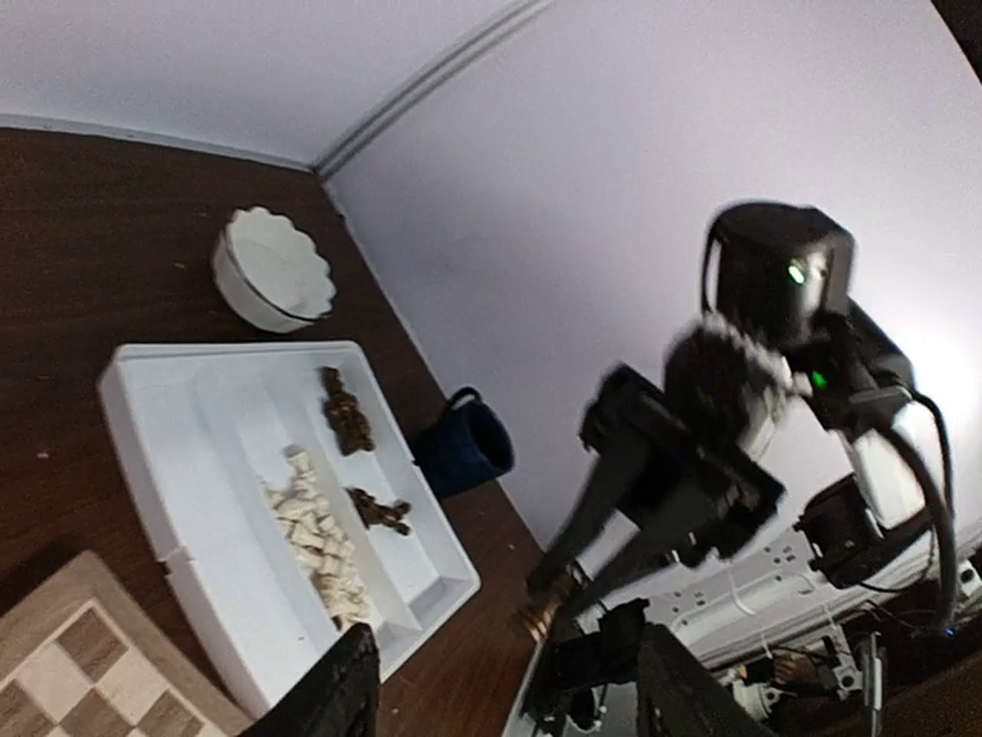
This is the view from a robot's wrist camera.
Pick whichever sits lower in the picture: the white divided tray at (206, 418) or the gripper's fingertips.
the gripper's fingertips
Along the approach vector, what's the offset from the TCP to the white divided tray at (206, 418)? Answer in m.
about 0.237m
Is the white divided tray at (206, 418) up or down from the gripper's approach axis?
down
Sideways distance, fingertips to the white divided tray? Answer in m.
left 0.227m
